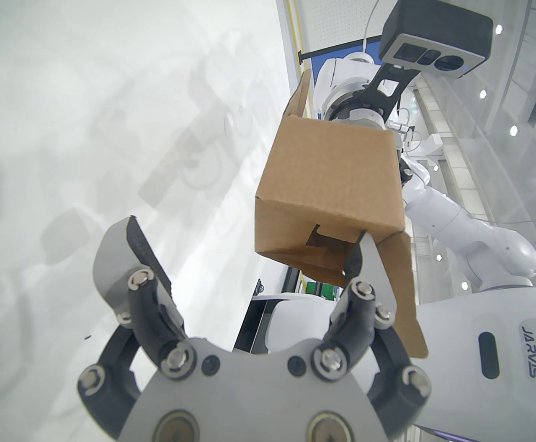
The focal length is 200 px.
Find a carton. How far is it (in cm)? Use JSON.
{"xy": [330, 183], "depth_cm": 10.9}
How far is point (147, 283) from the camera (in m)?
0.076
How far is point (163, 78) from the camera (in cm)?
18.8
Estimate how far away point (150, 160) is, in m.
0.185
